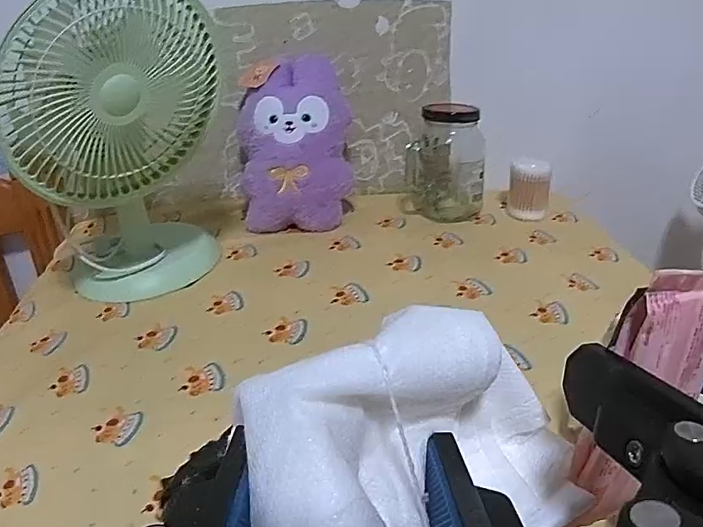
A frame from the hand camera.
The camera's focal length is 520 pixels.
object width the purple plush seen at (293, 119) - 0.124 m
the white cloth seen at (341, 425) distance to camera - 0.104 m
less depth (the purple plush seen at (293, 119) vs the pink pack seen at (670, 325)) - the pink pack
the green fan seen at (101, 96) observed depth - 0.364 m
